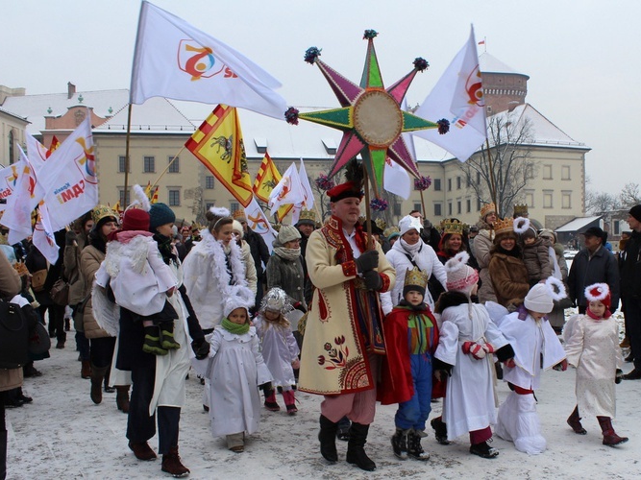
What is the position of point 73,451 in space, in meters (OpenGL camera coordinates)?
(-2.03, -1.74, -5.35)

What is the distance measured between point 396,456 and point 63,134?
7687 centimetres

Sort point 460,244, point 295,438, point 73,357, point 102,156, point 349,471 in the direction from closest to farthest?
1. point 349,471
2. point 295,438
3. point 460,244
4. point 73,357
5. point 102,156

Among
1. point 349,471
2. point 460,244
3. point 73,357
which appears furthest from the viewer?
point 73,357

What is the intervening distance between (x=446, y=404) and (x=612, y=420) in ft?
6.68

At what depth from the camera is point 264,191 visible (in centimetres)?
1391

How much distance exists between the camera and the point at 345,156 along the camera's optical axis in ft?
16.0

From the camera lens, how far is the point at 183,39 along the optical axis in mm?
6595

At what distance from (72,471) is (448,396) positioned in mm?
2969

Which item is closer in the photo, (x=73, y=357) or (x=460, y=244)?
(x=460, y=244)

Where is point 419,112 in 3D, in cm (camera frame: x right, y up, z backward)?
(124, 159, -805)

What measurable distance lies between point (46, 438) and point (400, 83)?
14.2 feet

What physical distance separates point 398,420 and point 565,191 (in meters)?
72.0

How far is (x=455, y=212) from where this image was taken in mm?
76238

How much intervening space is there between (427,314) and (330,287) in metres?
0.91

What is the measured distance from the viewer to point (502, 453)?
529cm

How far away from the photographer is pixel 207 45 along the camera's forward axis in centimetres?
656

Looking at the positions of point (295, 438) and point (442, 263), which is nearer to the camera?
point (295, 438)

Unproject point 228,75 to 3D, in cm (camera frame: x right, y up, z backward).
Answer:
(-92, 165, -649)

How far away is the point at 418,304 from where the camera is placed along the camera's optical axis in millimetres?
5280

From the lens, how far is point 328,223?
17.3 feet

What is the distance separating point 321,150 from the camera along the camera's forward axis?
66.9m

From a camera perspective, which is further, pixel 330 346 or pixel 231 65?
pixel 231 65
